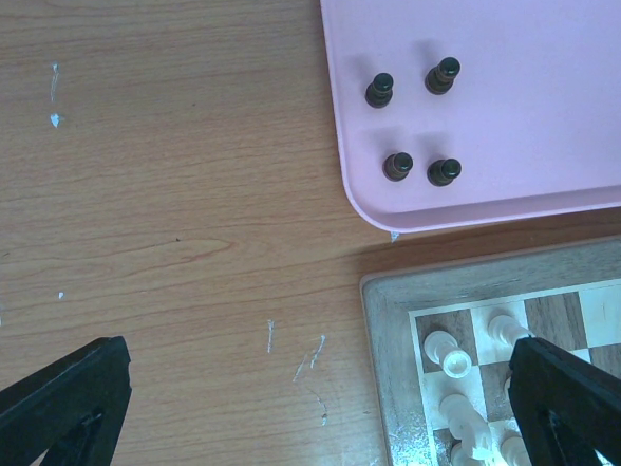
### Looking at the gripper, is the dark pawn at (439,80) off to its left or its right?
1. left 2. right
2

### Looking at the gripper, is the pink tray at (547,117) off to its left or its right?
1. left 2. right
2

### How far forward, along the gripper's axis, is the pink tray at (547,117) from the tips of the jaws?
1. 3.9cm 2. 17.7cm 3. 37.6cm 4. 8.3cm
2

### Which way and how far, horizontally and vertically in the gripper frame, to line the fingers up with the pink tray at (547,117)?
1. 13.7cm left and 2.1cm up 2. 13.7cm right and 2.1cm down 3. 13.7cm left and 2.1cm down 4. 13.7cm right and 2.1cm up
4

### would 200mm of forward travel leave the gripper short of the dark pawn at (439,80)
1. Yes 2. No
2

